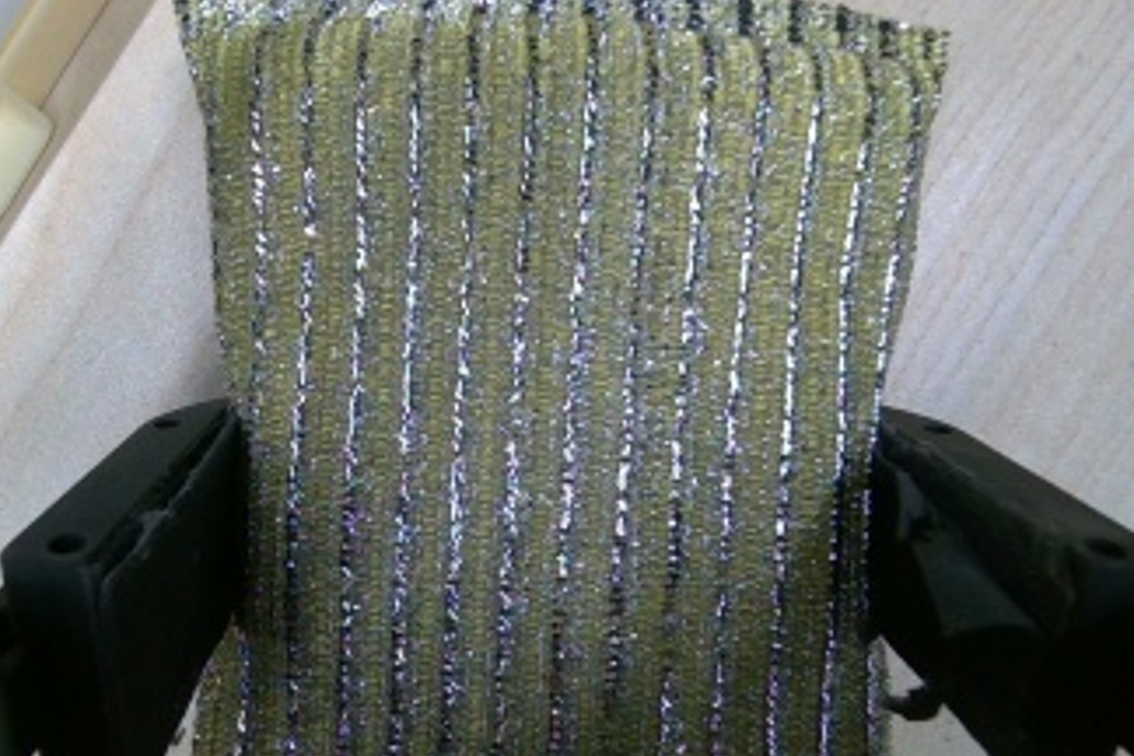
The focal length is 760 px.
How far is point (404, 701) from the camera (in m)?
0.082
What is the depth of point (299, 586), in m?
0.082
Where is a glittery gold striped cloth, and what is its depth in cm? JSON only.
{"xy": [565, 187], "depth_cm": 7.7}
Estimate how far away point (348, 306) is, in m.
0.079
